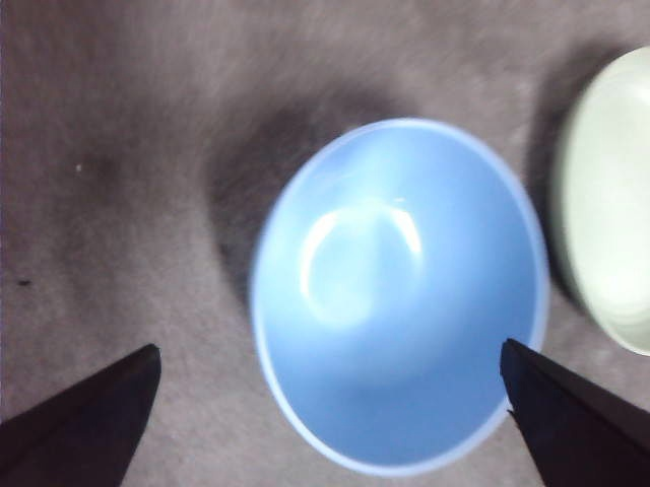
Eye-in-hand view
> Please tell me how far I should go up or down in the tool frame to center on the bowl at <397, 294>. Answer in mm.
Down: 36 millimetres
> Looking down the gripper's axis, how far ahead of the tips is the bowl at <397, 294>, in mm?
About 107 millimetres
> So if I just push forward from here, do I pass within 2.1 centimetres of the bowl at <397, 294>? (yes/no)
No
